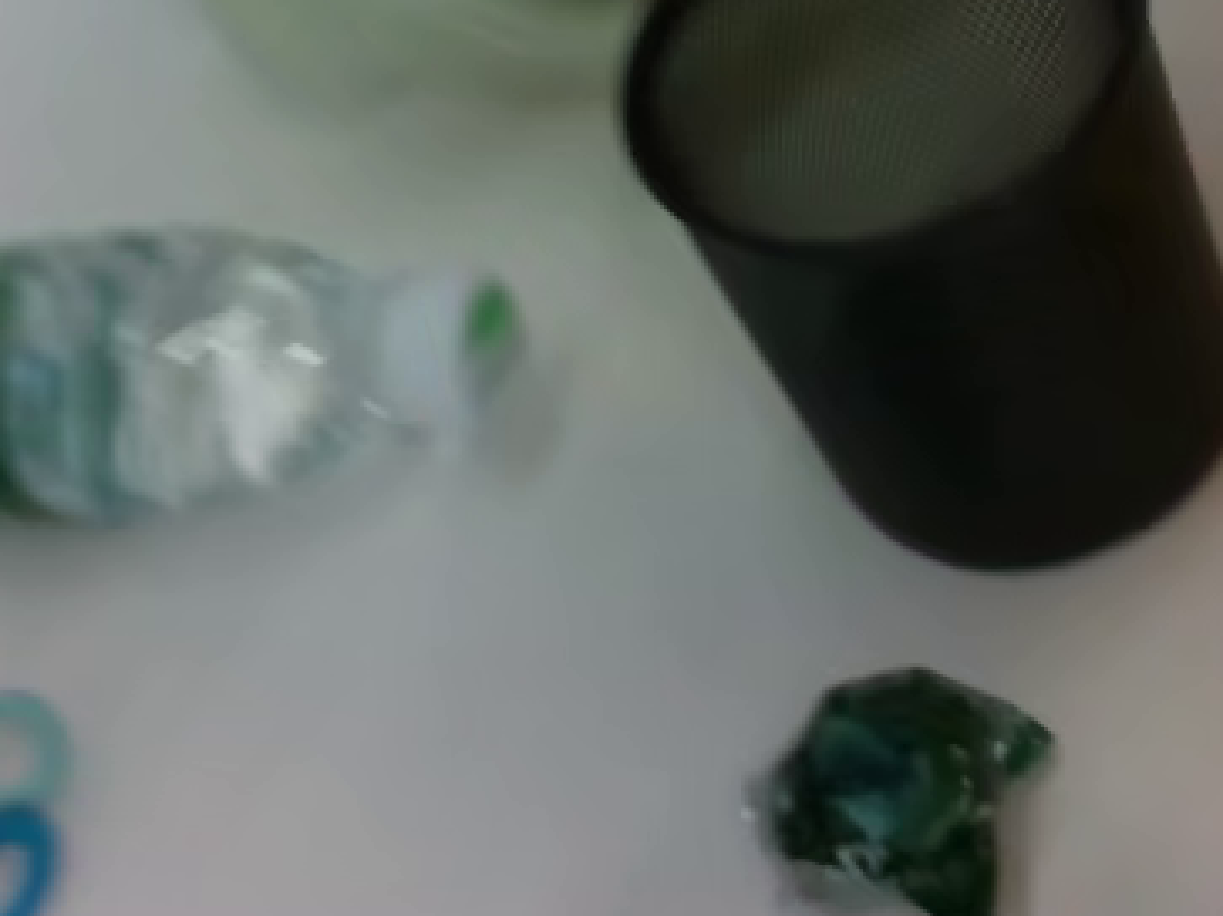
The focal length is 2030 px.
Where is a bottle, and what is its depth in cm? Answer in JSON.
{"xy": [112, 378], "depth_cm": 40.6}
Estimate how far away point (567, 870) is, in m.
0.357
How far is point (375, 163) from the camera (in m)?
0.496
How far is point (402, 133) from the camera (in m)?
0.499
